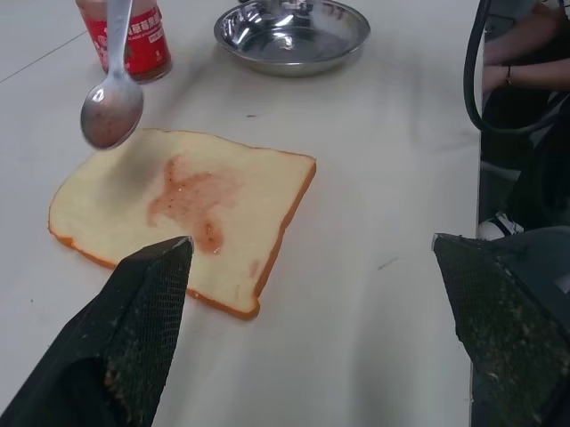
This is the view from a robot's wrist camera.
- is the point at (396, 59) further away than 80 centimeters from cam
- no
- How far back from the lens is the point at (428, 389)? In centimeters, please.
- 15.1 centimeters
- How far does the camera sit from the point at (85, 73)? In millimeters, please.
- 322 millimeters
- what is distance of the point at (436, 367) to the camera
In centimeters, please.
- 15.7 centimeters
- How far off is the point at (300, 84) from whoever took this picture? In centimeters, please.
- 30.5 centimeters
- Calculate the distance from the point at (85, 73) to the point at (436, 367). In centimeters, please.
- 36.3 centimeters
